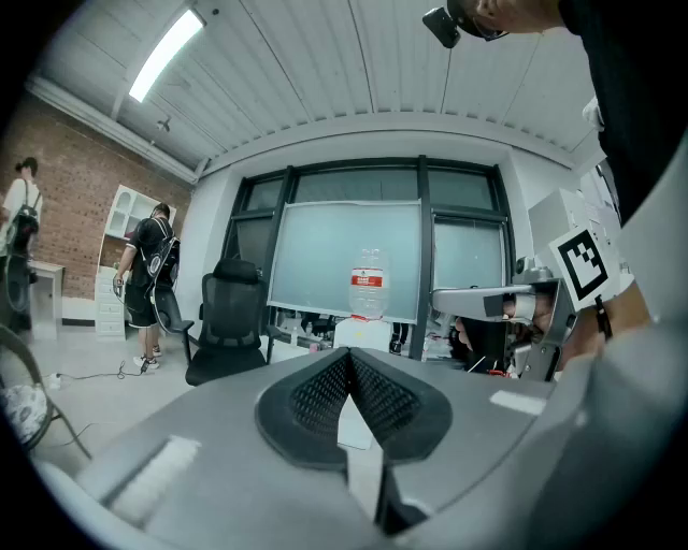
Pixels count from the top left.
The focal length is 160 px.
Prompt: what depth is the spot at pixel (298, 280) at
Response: That's 172 centimetres.

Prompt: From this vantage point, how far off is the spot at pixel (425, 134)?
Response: Estimated at 122 centimetres.

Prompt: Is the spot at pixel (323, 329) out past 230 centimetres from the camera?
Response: Nope

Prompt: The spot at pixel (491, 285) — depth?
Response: It's about 123 centimetres away.

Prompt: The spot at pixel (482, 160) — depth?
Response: 126 centimetres or so.

